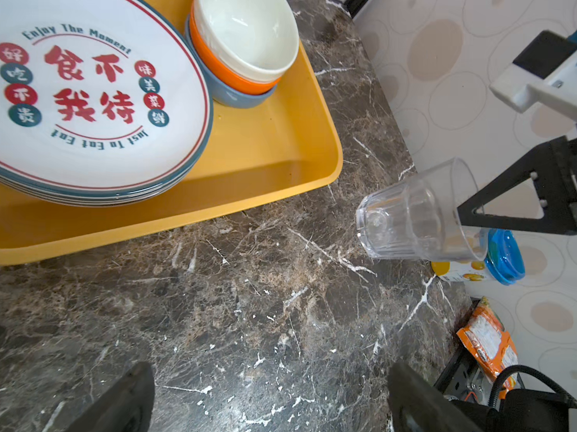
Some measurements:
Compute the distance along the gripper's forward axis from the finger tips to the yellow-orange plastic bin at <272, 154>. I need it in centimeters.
About 29.6 centimeters.

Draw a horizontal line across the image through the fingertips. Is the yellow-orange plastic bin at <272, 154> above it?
Yes.

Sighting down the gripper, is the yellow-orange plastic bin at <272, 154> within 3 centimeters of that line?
Yes.

